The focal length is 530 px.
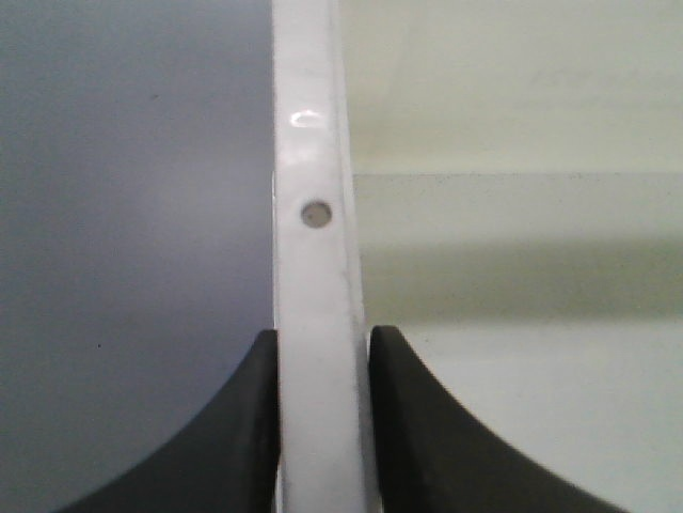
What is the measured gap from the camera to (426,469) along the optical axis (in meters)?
0.07

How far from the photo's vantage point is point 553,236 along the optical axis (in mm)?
394

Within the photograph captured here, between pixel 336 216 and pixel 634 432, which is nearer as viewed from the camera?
pixel 336 216

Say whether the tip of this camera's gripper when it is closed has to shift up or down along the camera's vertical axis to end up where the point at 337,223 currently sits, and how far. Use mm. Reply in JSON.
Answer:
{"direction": "up", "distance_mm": 32}

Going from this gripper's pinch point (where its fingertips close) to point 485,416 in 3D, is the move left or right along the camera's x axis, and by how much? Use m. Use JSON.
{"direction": "right", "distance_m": 0.080}

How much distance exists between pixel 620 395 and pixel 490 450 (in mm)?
325

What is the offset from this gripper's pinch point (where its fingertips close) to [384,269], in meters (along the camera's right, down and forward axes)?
(0.038, -0.004, 0.249)

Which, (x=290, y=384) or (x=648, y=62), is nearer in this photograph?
(x=290, y=384)

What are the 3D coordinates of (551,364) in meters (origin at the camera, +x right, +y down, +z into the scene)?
(0.140, 0.084, 0.337)

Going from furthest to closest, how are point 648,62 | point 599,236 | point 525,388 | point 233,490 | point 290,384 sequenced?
point 599,236 > point 525,388 > point 648,62 > point 290,384 > point 233,490

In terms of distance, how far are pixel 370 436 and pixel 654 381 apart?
1.127 feet

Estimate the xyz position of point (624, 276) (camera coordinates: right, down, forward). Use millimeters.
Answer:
(226, 34, 410)

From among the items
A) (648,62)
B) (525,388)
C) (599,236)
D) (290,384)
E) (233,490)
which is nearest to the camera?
(233,490)

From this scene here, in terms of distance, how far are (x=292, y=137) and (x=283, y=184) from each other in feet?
0.04

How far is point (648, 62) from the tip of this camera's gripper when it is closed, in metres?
0.22

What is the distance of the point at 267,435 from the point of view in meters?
0.09

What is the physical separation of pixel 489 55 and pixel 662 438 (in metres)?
0.26

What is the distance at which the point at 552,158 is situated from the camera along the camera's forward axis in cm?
37.2

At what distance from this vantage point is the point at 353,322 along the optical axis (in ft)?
0.34

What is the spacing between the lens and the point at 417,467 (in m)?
0.07

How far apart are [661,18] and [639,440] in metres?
0.24

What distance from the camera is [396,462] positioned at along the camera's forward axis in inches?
3.61

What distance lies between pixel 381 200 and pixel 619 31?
216 millimetres

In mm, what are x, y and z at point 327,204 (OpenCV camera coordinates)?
(0, -5, 107)

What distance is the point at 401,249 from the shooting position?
14.18 inches

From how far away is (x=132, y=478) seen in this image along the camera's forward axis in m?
0.07
